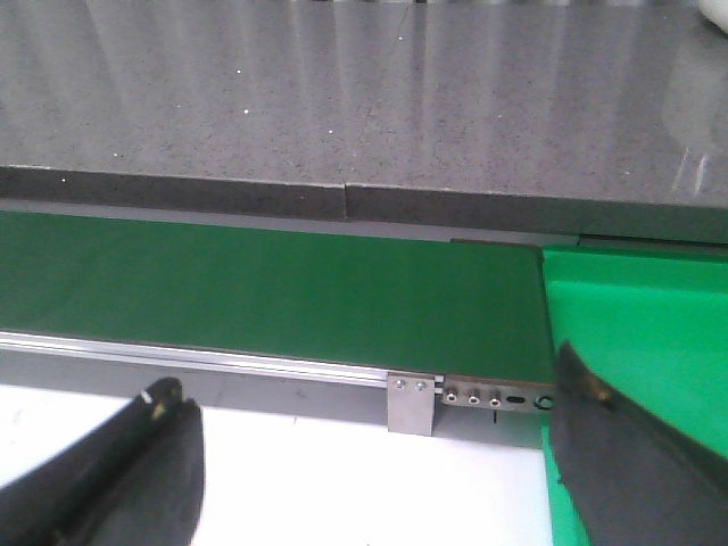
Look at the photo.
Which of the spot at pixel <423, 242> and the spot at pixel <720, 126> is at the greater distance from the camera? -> The spot at pixel <720, 126>
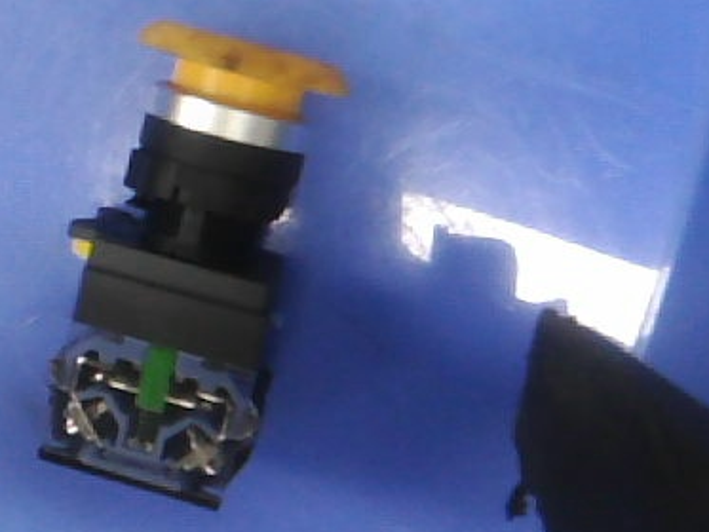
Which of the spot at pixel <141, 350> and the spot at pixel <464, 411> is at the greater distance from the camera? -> The spot at pixel <464, 411>
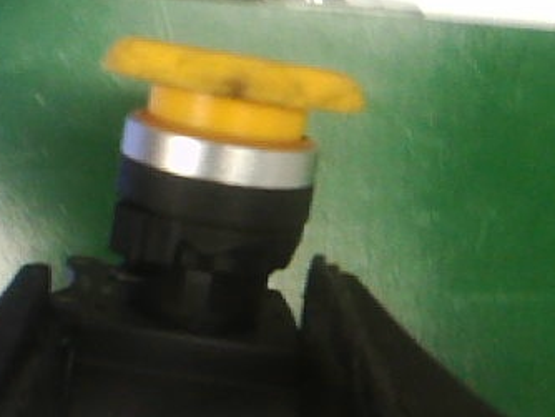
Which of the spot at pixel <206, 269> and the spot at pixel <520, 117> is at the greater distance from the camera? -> The spot at pixel <520, 117>
